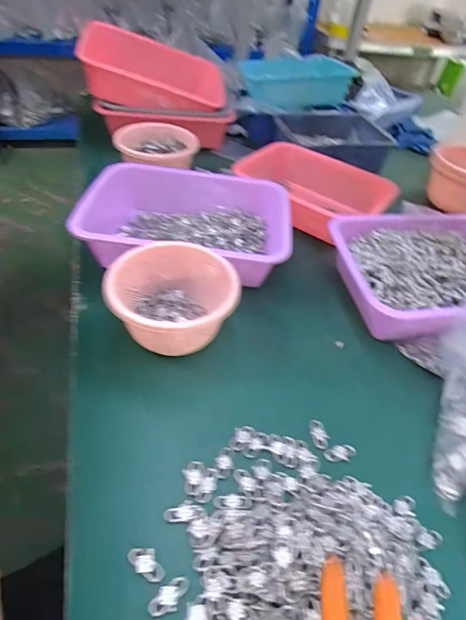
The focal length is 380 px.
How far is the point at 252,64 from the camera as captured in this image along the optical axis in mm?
944

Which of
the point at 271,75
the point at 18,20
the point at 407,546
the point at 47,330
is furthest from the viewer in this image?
the point at 18,20

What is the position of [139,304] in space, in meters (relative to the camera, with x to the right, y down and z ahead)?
(-0.120, -0.007, 0.493)

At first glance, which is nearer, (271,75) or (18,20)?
(271,75)

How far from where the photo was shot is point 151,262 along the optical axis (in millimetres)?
494

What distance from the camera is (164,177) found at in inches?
25.65

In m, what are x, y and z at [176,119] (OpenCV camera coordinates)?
(-0.117, -0.396, 0.798)

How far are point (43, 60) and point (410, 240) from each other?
1.931 m

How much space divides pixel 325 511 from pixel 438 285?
13.49 inches

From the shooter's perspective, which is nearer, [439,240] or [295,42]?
[439,240]

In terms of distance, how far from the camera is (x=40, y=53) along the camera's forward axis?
1694 millimetres

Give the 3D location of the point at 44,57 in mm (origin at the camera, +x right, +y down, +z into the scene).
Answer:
(-843, -1132, 1713)

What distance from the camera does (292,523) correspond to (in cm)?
33.2

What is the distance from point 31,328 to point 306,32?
2.187 meters

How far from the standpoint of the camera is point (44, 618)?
1.446ft

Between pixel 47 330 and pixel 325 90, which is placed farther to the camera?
pixel 47 330

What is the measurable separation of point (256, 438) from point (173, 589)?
0.152 m

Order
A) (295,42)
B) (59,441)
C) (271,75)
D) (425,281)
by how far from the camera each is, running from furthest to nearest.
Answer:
(295,42) → (59,441) → (271,75) → (425,281)

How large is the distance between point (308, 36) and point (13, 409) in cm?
247.8

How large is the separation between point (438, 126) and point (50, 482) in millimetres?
1505

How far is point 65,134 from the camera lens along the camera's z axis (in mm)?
2081

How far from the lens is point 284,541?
0.315 m

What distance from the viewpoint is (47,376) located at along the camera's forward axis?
1.247 m
